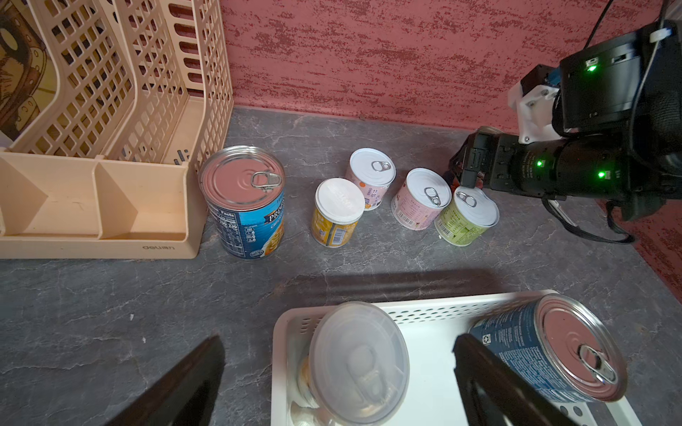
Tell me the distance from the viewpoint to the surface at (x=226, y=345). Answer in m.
0.263 m

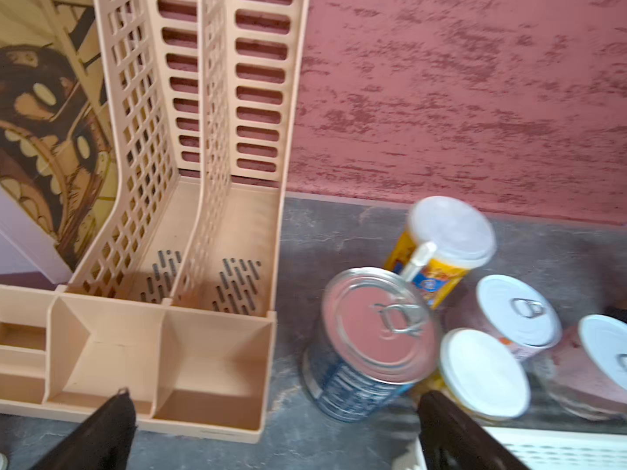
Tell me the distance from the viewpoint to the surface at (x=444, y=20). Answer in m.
0.346 m

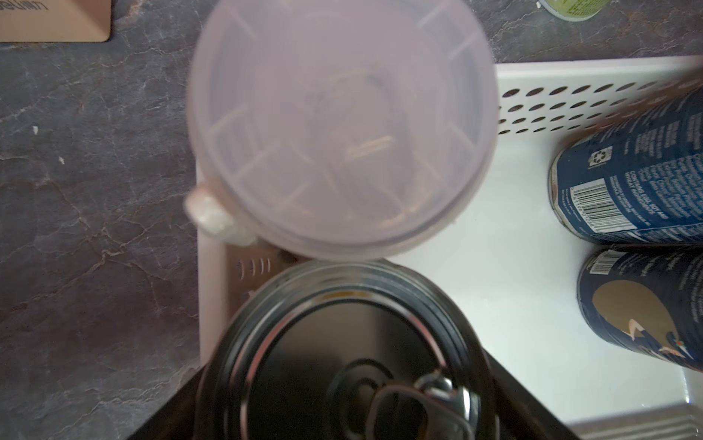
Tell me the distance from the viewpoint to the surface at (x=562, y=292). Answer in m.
0.203 m

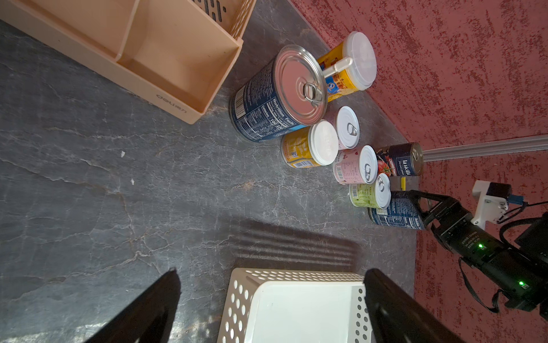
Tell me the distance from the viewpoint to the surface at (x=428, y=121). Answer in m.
0.637 m

